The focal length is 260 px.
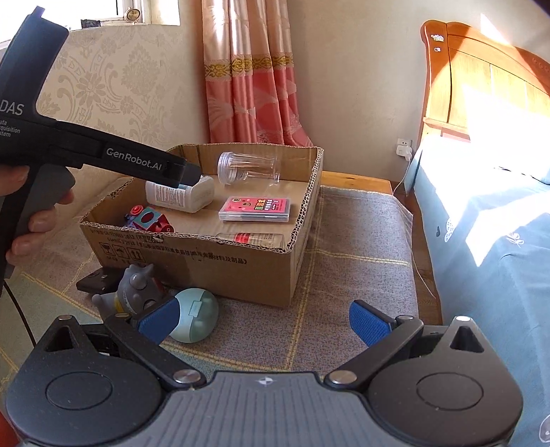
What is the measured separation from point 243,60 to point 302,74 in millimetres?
565

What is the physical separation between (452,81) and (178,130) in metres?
1.21

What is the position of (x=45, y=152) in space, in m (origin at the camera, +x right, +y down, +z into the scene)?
(-0.122, -0.041, 0.097)

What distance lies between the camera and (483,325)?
436mm

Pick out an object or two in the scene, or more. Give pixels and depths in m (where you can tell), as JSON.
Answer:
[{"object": "small red-labelled bottle", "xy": [253, 239]}, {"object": "teal round toy", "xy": [196, 315], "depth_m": 0.221}]

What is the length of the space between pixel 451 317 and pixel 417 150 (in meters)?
0.93

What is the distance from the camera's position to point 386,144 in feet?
4.43

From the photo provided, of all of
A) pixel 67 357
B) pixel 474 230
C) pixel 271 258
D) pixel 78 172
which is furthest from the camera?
pixel 474 230

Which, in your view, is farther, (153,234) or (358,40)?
(358,40)

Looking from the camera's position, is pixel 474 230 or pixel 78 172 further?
pixel 474 230

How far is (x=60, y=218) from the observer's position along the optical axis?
0.38m

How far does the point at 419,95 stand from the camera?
113.3 cm

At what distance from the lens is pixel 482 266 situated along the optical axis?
515 mm

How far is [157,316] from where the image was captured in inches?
3.92

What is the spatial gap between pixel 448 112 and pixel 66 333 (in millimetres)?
1409

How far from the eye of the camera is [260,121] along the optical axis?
1034 mm

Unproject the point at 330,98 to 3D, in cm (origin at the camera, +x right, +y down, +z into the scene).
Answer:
(29.8, -66.5, 126.9)

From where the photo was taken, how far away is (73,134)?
9.9 centimetres
